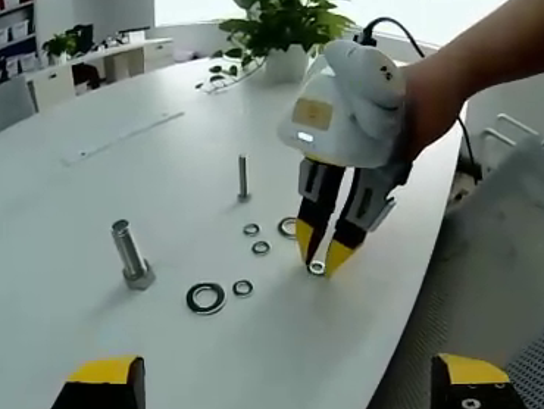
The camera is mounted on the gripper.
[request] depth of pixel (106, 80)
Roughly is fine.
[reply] 255 centimetres
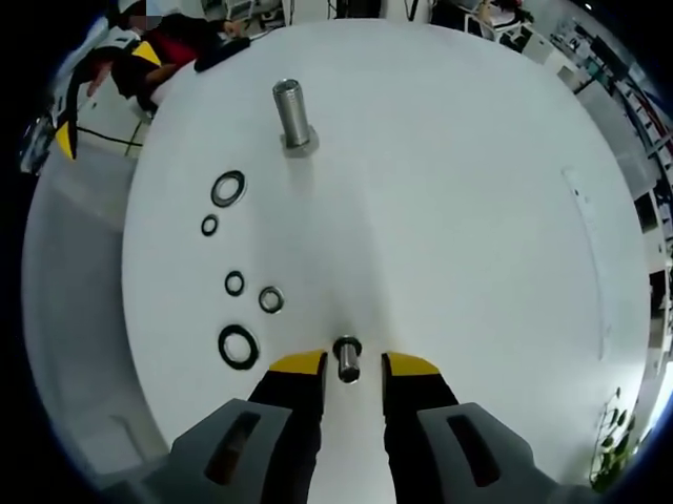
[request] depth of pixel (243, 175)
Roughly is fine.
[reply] 17 centimetres
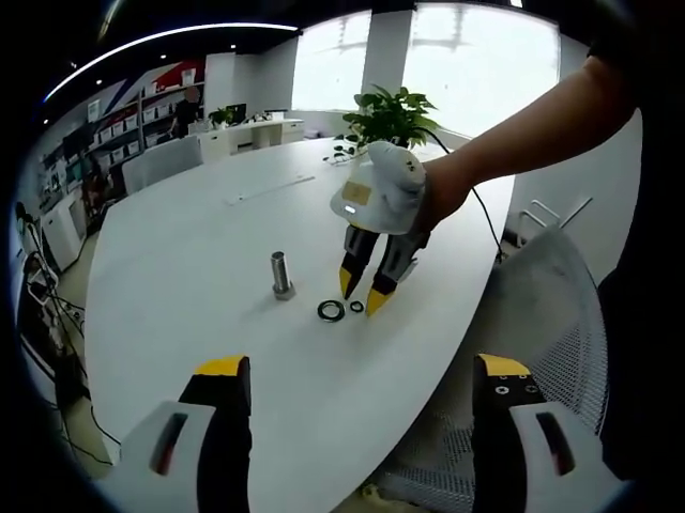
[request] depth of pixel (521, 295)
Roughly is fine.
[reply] 29 centimetres
